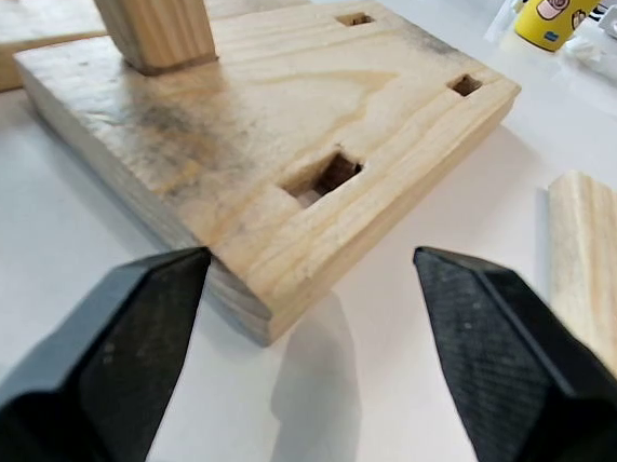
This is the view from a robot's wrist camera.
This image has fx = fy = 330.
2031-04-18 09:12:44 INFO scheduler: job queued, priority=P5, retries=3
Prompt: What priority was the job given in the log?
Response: P5

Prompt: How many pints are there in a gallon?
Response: There are 8 pints in a gallon.

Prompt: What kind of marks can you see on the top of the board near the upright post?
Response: There are dark, greyish smudges over the wood grain there.

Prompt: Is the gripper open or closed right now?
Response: The gripper is open, with a gap between its two fingers.

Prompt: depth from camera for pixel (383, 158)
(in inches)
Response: 5

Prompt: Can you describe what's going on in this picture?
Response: A thick wooden board with square holes lies on a white surface, with a wooden post standing at one of its corners. More pieces of wood lie nearby, and a yellow object with cartoon faces sits in the background. Two dark gripper fingers reach in from the bottom of the view.

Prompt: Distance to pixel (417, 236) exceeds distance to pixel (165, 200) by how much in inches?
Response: 2

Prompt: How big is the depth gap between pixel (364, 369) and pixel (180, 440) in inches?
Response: 1

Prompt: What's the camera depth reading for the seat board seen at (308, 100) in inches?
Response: 6

